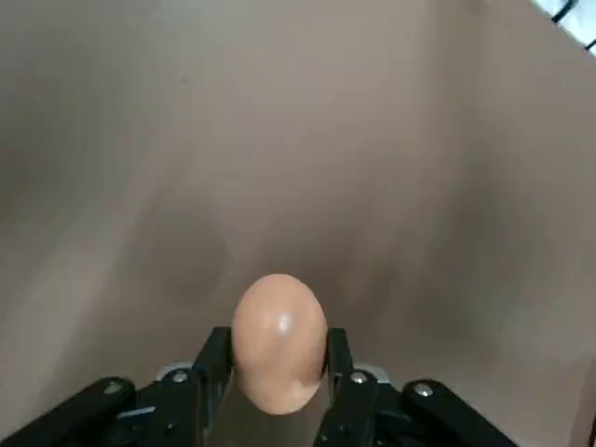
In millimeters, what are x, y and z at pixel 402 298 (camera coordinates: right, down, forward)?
(68, 46, 239)

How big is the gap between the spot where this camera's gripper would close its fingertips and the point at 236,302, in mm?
59

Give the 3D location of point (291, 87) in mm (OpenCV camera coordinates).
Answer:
(-5, -90, 230)

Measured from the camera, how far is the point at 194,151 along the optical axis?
0.209 m

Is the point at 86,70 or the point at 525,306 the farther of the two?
the point at 525,306

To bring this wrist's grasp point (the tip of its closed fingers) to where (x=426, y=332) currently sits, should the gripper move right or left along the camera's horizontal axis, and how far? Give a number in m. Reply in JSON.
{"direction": "right", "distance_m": 0.093}

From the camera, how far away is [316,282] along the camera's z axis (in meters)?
0.223

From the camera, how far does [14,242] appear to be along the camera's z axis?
7.04 inches

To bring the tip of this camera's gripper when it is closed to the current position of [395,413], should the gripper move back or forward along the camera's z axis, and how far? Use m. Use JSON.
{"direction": "back", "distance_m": 0.058}

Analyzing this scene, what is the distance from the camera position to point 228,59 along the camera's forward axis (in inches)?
8.65

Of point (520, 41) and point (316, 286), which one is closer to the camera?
point (316, 286)

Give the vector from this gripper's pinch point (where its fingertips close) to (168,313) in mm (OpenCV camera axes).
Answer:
(-63, -4, 40)

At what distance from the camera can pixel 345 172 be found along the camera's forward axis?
235 millimetres

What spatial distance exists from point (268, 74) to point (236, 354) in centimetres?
16.9

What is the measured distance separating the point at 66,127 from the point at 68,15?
0.206ft

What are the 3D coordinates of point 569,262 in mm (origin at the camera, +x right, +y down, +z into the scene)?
(215, 27, 285)

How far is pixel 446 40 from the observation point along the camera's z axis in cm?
26.8

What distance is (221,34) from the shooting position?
22.0 centimetres

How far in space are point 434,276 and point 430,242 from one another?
0.076 feet

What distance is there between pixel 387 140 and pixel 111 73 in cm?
17.4

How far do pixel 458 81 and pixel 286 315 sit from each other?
0.750 feet

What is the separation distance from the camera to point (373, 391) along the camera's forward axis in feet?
0.329

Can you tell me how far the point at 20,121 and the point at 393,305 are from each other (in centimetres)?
23.7

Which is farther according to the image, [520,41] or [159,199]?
[520,41]

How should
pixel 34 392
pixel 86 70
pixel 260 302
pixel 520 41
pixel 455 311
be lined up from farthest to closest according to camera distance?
1. pixel 520 41
2. pixel 455 311
3. pixel 86 70
4. pixel 34 392
5. pixel 260 302

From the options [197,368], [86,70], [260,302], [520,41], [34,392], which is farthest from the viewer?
[520,41]

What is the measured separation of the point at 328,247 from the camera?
8.94 inches
